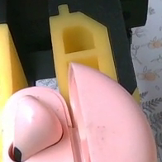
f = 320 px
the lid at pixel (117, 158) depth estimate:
0.07 m
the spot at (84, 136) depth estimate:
0.08 m
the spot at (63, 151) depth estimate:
0.09 m
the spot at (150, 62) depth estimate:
0.42 m
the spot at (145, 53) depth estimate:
0.43 m
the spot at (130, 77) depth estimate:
0.11 m
